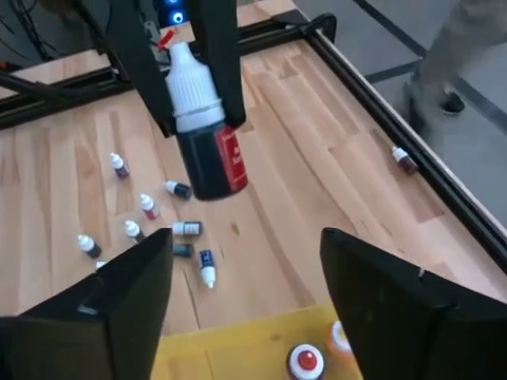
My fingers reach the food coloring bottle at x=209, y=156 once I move 0.6 inches left, 1.1 inches up and 0.2 inches forward.
